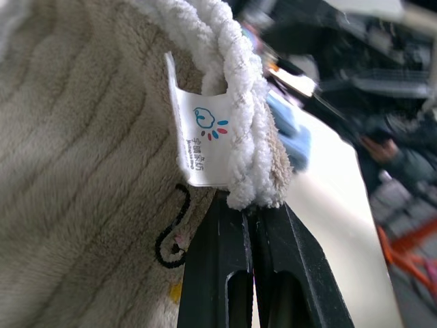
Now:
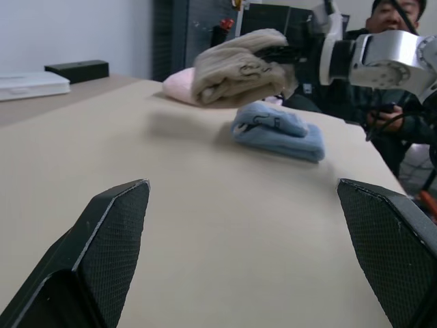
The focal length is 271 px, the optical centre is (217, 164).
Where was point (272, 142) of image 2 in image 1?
hidden
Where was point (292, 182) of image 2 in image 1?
hidden
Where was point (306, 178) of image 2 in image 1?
hidden
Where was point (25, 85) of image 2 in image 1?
out of view
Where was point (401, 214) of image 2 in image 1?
on the gripper
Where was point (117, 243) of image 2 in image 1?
on the gripper
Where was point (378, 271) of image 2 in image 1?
on the gripper
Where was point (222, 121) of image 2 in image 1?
hidden
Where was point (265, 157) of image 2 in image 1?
hidden
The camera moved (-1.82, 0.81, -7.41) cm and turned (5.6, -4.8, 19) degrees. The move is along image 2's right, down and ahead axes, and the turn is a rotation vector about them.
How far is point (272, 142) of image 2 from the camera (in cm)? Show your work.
Match in image 1: hidden, so can't triangulate
Depth by eye ≈ 43.0 cm
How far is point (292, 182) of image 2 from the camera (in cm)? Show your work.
Match in image 1: hidden, so can't triangulate
Depth by eye ≈ 35.9 cm
